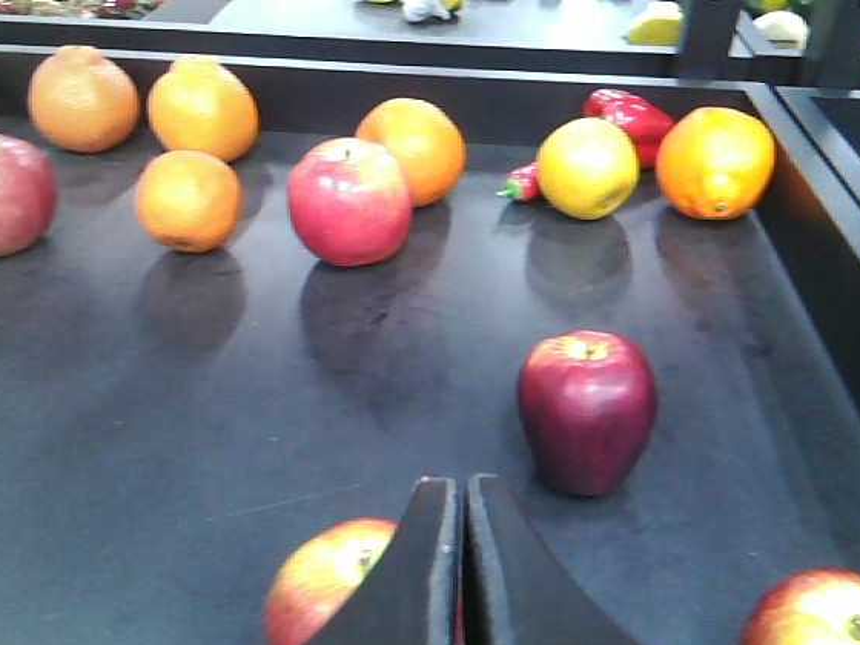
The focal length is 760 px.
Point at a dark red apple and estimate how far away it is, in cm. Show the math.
Location: (13, 183)
Edges: (12, 137), (12, 252)
Size in pixels = 252 − 137 = 115 px
Actual size ≈ 8.9 cm
Depth = focal length × actual size ÷ size in pixels = 760 × 8.9 ÷ 115 = 58.8 cm
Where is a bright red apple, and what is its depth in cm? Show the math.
Location: (588, 403)
Edges: (587, 330), (587, 495)
Size in pixels = 495 − 330 = 165 px
Actual size ≈ 8.9 cm
Depth = focal length × actual size ÷ size in pixels = 760 × 8.9 ÷ 165 = 41.0 cm
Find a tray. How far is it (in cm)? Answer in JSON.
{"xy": [178, 415], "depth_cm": 46.7}
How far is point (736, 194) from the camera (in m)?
0.637
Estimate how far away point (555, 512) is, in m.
0.413
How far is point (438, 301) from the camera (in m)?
0.574
